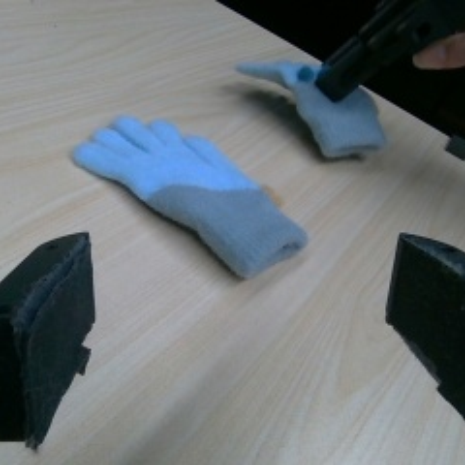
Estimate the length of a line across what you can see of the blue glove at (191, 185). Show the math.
Physical size ≈ 13.2 cm
Edge pixels: (108, 128), (292, 255)
Apparent size = √((292 - 108)² + (255 - 128)²) = 224 px
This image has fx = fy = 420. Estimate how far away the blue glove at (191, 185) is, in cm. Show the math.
Depth = focal length · physical size / apparent size = 420 · 13.2 / 224 = 24.8 cm
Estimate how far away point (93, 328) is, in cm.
16.9
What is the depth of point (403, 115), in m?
0.44
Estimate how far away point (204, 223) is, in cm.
20.4
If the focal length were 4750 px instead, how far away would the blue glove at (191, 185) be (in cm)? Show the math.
Depth = focal length · physical size / apparent size = 4750 · 13.2 / 224 = 279.9 cm
